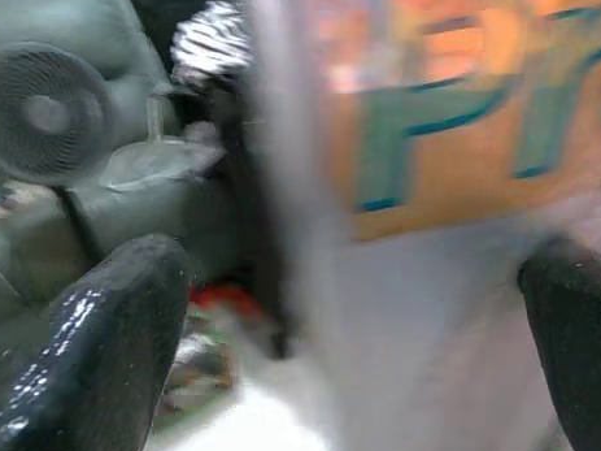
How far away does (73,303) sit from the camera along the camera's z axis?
0.072 m

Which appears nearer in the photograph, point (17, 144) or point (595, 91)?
point (595, 91)

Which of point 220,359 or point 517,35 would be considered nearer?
point 517,35

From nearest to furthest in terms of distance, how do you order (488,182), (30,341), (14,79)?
(30,341) → (488,182) → (14,79)

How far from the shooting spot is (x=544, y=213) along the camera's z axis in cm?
9.5

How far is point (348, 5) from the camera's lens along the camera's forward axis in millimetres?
79

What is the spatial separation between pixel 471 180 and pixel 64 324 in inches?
2.62

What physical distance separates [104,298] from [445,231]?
5.8 cm

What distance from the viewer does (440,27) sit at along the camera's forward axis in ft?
0.261

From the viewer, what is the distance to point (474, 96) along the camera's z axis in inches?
3.27

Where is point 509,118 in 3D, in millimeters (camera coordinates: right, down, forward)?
(35, -18, 86)

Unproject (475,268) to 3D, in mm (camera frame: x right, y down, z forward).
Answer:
(33, 8, 99)

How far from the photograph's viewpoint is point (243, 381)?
967 millimetres

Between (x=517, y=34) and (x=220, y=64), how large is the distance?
2.736 ft

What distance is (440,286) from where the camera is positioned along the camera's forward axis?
0.101 m

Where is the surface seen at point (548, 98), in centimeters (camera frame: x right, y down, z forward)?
(4.1, -2.1, 8.6)

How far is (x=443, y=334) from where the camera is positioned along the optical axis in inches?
4.23

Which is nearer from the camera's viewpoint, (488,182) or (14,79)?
(488,182)

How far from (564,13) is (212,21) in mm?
897

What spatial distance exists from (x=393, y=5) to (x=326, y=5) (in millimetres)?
10

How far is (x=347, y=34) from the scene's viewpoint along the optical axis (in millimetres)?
80

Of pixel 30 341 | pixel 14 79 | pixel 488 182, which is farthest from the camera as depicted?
pixel 14 79

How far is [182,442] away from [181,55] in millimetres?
655
